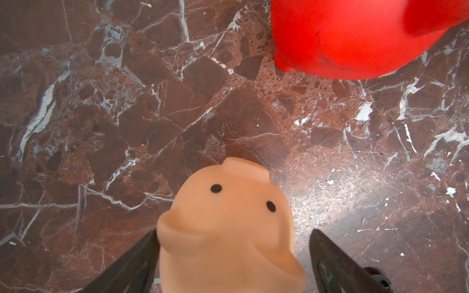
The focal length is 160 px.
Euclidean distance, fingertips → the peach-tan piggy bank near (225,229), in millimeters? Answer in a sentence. Measured from the fingertips, the peach-tan piggy bank near (225,229) is 12 mm away.
